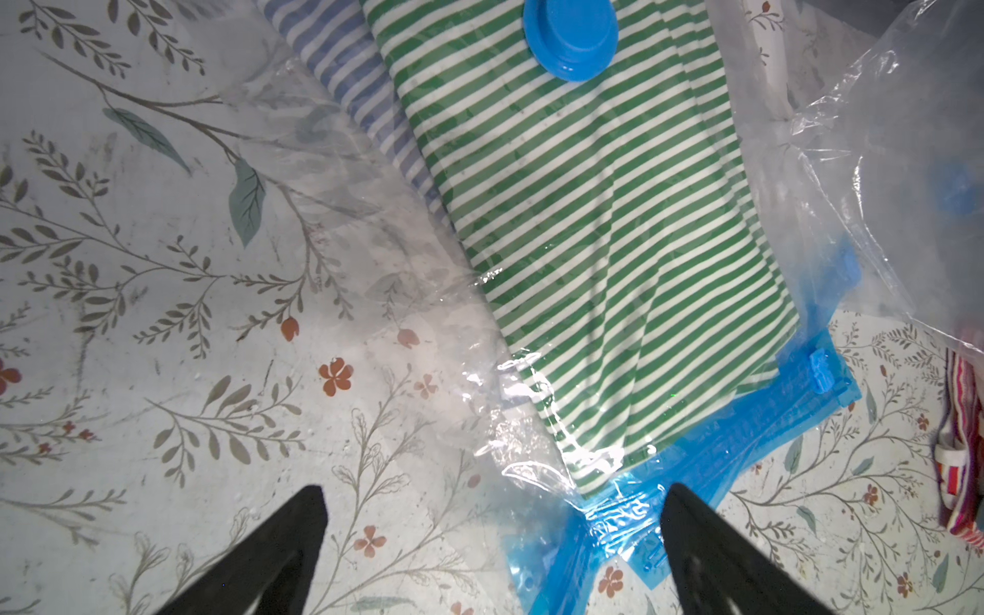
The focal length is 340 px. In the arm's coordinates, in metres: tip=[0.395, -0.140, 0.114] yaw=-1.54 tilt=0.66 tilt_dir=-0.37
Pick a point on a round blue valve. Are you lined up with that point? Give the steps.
Round blue valve: pixel (572, 28)
Where the gripper would land if lowered straight down: (440, 429)
Error right in the image: about 0.054 m
Error up in the image: about 0.190 m
Image right, in the arm's axes = (cos(yaw), sin(yaw)) = (cos(-1.54), sin(-1.54)) = (0.031, -1.000)
Image up, in the arm's axes = (-sin(yaw), cos(yaw)) = (1.000, 0.031)
Move = error right * image right + error up * image up = 0.054 * (0.031, -1.000) + 0.190 * (1.000, 0.031) = (0.192, -0.048) m
Target = tip + move = (0.395, -0.140) + (0.192, -0.048) = (0.587, -0.188) m
Distance to move = sqrt(0.192^2 + (-0.048)^2) = 0.198 m
Lined up (within 0.02 m)? 0.198 >= 0.02, so no
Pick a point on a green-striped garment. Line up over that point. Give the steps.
Green-striped garment: pixel (592, 182)
Where the gripper would land if lowered straight down: (440, 429)
Error right in the image: about 0.076 m
Error up in the image: about 0.126 m
Image right, in the arm's axes = (cos(yaw), sin(yaw)) = (cos(-1.54), sin(-1.54)) = (0.031, -1.000)
Image up, in the arm's axes = (-sin(yaw), cos(yaw)) = (1.000, 0.031)
Move = error right * image right + error up * image up = 0.076 * (0.031, -1.000) + 0.126 * (1.000, 0.031) = (0.128, -0.072) m
Target = tip + move = (0.395, -0.140) + (0.128, -0.072) = (0.523, -0.212) m
Distance to move = sqrt(0.128^2 + (-0.072)^2) = 0.147 m
Lined up already (within 0.02 m)? 0.147 >= 0.02, so no
